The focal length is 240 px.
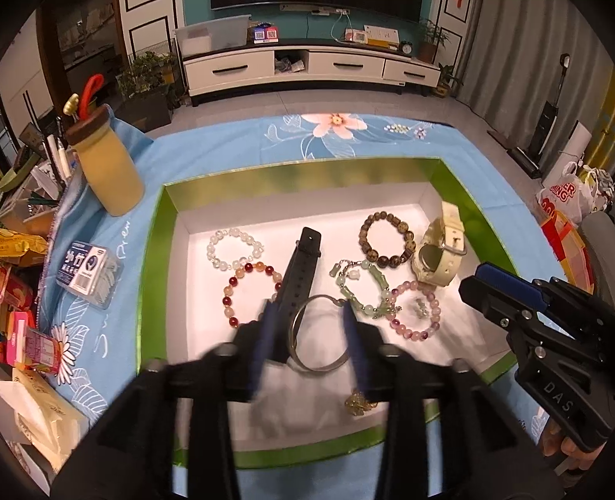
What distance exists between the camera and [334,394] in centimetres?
15.7

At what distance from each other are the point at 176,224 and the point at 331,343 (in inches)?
6.71

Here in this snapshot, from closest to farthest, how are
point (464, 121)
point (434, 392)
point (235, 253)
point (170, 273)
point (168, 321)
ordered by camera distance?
point (434, 392) < point (168, 321) < point (170, 273) < point (235, 253) < point (464, 121)

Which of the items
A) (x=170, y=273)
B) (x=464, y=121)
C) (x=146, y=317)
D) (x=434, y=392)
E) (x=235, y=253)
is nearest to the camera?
(x=434, y=392)

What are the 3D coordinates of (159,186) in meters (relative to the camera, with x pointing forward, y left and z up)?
(0.270, 0.199, 0.084)

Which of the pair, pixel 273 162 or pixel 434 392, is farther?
pixel 273 162

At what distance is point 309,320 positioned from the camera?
0.624 feet

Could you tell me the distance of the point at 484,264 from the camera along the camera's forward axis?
13.0cm

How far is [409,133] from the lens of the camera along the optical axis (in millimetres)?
373

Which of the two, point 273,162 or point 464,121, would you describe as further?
point 464,121

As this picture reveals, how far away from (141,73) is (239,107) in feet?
2.67

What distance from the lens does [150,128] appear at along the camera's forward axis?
1176mm

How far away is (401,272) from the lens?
21.8 centimetres

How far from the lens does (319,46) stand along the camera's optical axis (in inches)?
46.04

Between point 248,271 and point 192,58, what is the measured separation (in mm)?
1614

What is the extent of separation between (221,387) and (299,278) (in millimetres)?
120

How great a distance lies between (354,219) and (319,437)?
0.20 metres

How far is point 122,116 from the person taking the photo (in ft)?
3.29

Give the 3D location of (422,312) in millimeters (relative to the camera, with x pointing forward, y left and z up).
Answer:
(195, -105, -57)

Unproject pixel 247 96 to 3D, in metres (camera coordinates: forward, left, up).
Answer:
(1.406, 0.429, 1.086)

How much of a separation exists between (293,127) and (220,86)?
1.40 m

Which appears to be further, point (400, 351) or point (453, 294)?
point (453, 294)

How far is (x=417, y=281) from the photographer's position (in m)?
0.21
